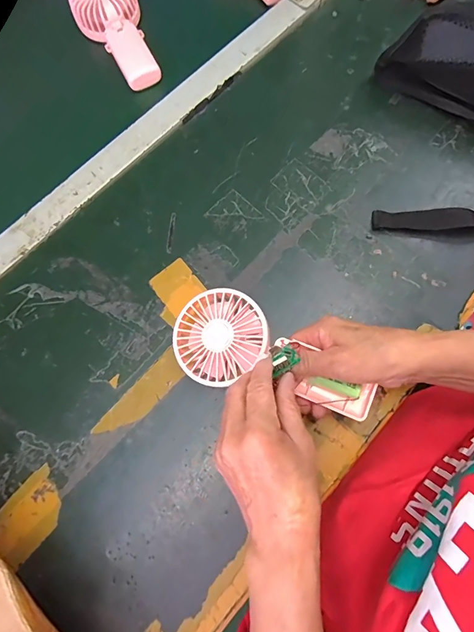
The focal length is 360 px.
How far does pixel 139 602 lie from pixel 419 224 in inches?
17.48

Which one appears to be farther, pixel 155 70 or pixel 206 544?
pixel 155 70

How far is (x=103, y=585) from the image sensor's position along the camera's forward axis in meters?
0.322

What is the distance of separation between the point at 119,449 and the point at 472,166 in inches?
19.24

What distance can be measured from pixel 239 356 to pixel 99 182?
0.275m

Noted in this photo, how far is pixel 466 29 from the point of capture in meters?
0.361

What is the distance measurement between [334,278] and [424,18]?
0.976ft

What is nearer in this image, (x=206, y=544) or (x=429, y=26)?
(x=206, y=544)

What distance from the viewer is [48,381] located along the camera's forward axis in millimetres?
370

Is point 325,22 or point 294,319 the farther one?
point 325,22

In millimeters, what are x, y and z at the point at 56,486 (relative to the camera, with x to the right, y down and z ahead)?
(-168, 158, 346)

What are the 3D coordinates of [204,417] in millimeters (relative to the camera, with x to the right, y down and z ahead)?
(-31, 98, 354)

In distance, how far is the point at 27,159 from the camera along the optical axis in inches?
19.25

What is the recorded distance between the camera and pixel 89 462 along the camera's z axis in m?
0.350

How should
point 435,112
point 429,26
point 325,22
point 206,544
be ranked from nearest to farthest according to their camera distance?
point 206,544 < point 429,26 < point 435,112 < point 325,22

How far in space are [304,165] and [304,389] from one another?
0.864 feet

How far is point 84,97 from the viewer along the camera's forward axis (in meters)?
0.482

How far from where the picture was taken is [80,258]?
40.2cm

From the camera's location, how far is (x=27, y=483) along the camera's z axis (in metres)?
0.347

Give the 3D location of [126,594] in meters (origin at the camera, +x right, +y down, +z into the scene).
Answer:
(-0.094, 0.237, 0.319)

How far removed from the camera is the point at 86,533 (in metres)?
0.334

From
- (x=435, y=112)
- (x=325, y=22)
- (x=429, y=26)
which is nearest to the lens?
(x=429, y=26)

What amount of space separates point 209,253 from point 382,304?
19.3 centimetres
